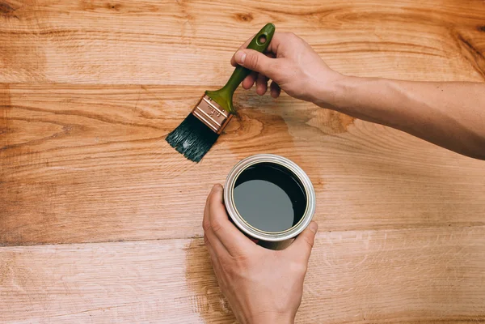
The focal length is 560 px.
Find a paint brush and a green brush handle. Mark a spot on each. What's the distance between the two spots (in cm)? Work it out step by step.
Paint brush: pixel (213, 109), depth ≈ 71.7 cm
Green brush handle: pixel (241, 70), depth ≈ 71.6 cm
Difference in the image plane ≈ 6.1 cm
Depth difference = 71.7 − 71.6 = 0.1 cm
Straight-line distance = √(difference in the image plane² + depth difference²) = √(6.1² + 0.1²) = 6.1 cm
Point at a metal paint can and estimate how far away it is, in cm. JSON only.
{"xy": [284, 180], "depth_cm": 64.4}
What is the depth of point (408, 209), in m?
0.77
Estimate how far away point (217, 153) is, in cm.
74.7
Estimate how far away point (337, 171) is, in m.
0.77
